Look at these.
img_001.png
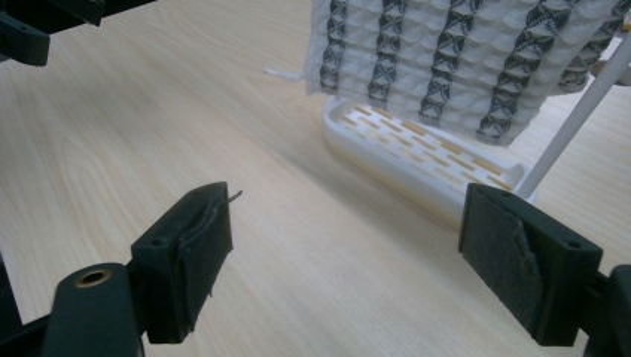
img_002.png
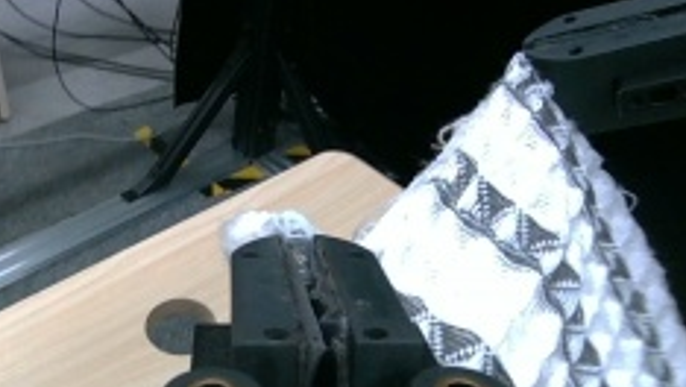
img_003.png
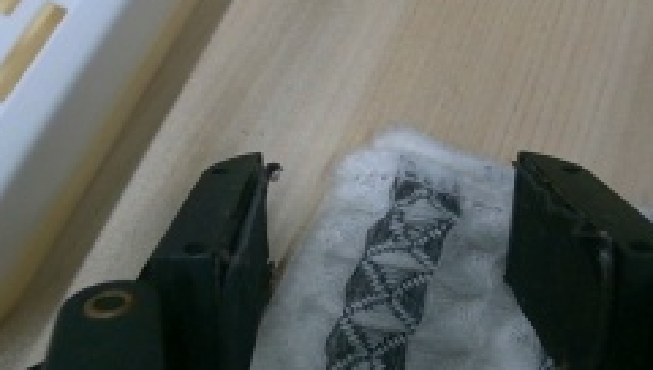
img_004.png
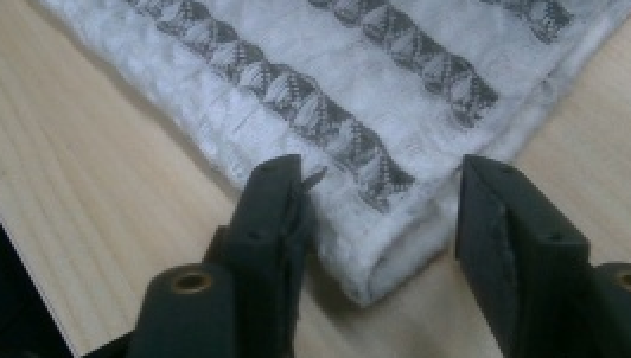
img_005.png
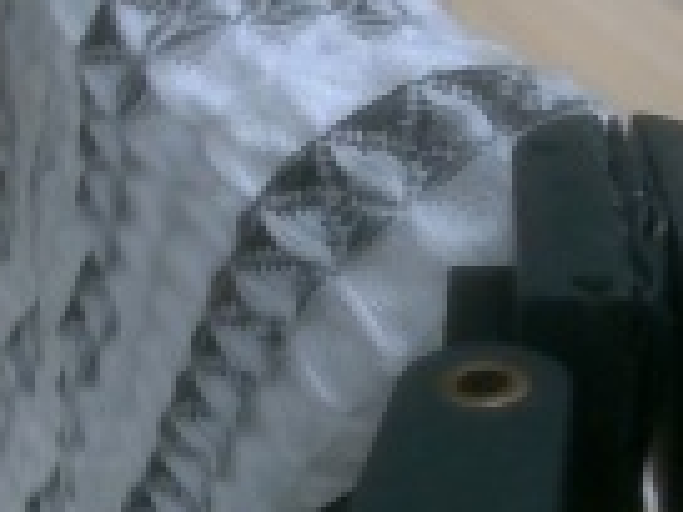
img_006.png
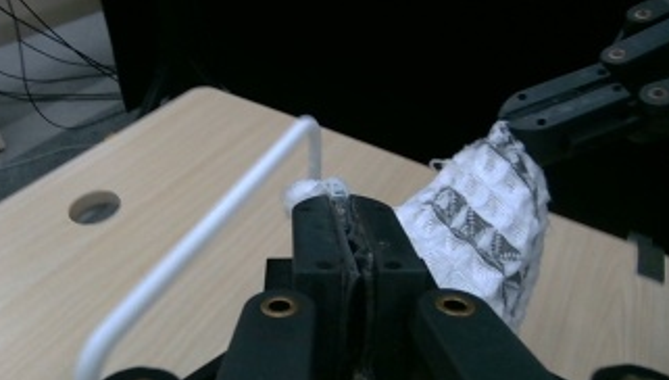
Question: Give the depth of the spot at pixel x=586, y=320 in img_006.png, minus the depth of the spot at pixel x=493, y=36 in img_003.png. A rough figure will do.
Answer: 246mm.

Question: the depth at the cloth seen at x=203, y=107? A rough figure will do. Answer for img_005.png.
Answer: Roughly 109mm.

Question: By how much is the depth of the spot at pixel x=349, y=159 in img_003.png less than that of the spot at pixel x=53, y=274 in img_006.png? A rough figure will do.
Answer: 248mm.

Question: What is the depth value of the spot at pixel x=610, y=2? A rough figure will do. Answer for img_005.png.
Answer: Roughly 514mm.

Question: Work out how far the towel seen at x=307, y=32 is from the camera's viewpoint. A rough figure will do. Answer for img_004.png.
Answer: Roughly 134mm.

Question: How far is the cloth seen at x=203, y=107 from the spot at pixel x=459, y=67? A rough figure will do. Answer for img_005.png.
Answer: Roughly 27mm.

